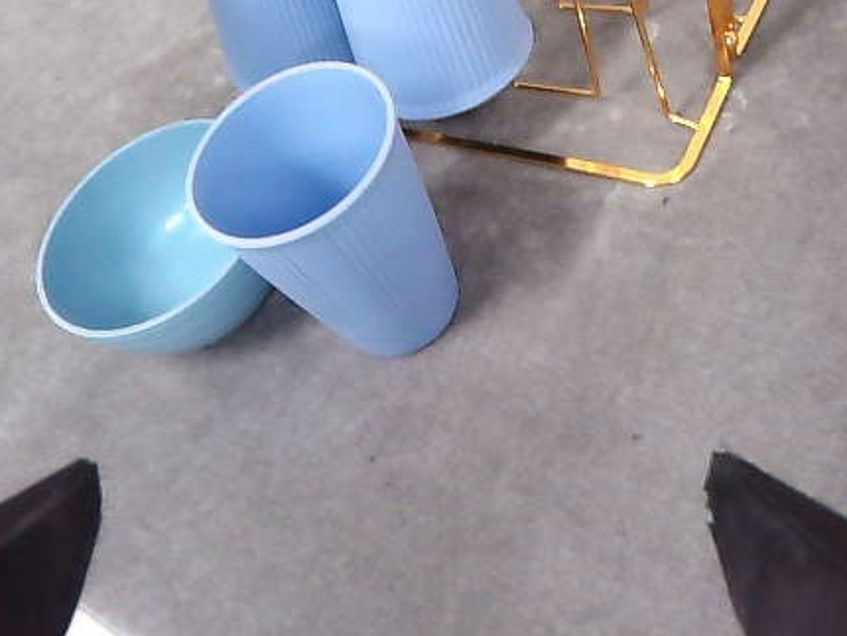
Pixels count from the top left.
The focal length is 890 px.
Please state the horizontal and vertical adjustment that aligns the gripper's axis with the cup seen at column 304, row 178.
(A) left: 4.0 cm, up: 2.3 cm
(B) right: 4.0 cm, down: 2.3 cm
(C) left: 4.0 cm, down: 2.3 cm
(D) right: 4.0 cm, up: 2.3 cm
(C)
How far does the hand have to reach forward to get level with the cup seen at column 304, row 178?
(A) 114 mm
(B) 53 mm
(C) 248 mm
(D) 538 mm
(C)
